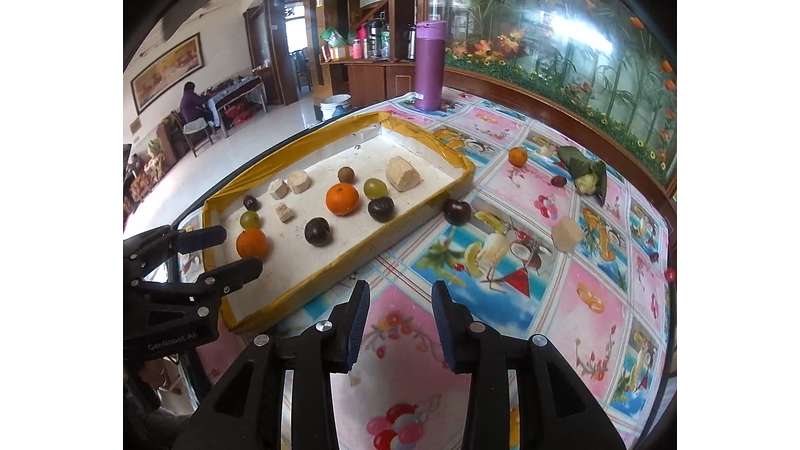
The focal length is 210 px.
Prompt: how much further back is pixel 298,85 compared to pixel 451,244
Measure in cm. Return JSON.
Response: {"value_cm": 287.4}

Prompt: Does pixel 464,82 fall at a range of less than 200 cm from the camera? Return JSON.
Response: {"value": true}

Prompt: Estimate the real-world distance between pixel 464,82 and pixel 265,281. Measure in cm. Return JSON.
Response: {"value_cm": 135.9}

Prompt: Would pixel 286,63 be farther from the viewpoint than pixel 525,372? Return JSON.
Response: {"value": true}

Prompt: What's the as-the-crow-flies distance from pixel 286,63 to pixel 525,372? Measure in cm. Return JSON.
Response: {"value_cm": 407.5}

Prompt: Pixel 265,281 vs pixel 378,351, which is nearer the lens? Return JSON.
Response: {"value": "pixel 378,351"}

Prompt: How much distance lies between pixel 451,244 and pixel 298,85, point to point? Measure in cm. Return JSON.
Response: {"value_cm": 450.2}

